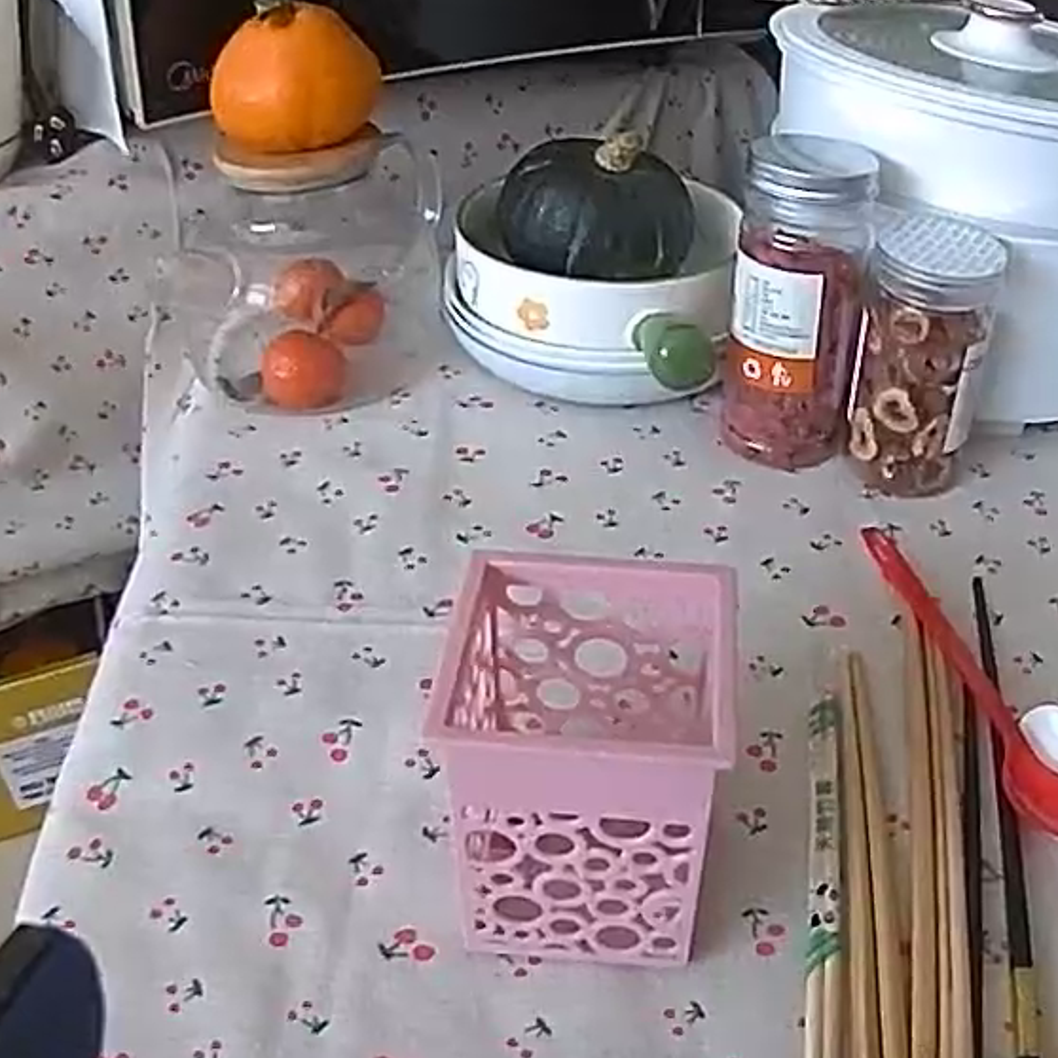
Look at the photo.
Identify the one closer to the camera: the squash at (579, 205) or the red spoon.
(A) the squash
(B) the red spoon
B
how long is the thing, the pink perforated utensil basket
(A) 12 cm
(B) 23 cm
A
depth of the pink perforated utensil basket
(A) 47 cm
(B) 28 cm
B
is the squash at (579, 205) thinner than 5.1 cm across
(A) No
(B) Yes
A
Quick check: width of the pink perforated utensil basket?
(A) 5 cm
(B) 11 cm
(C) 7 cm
C
